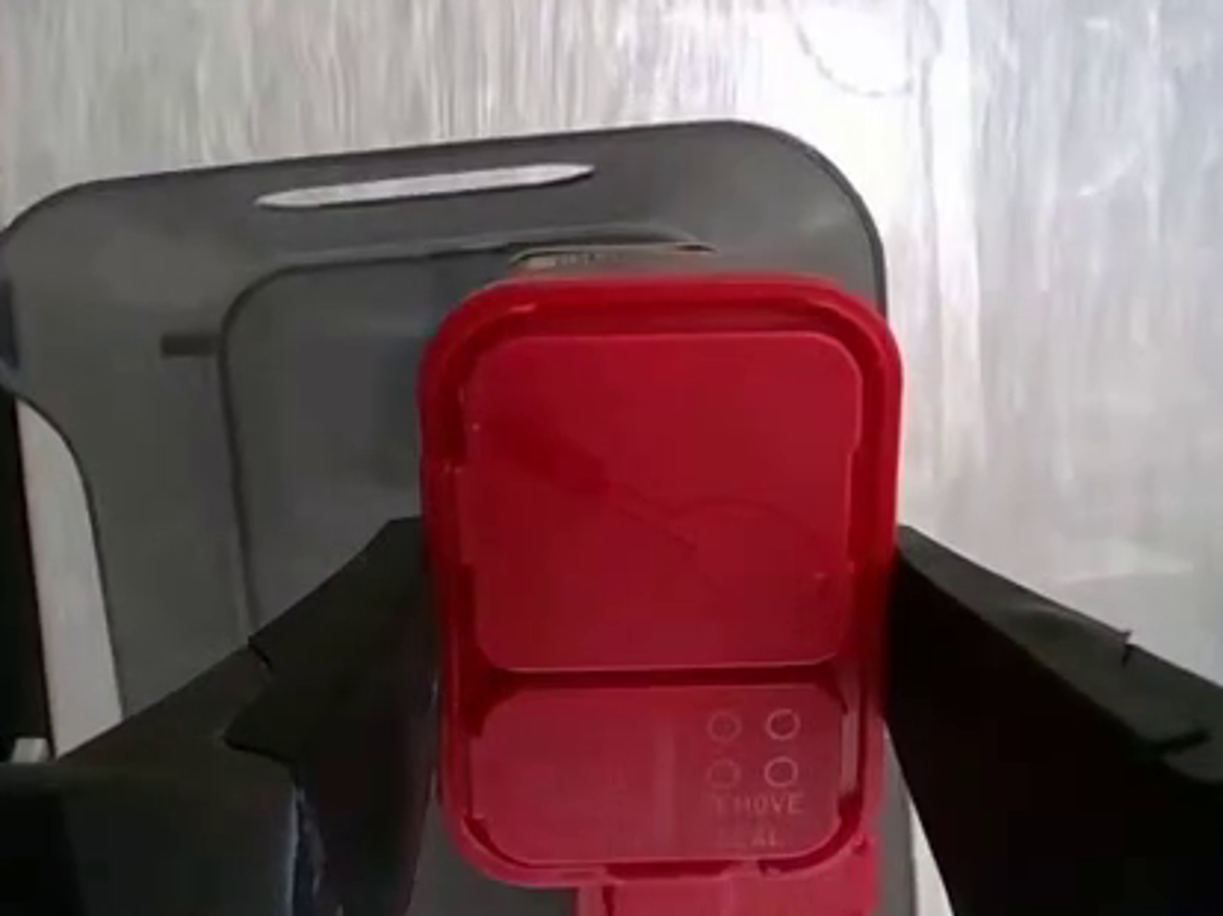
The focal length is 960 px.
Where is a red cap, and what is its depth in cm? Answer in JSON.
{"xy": [663, 406], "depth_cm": 9.0}
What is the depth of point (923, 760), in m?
0.089
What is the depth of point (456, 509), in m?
0.092
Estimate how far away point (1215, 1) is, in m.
0.219
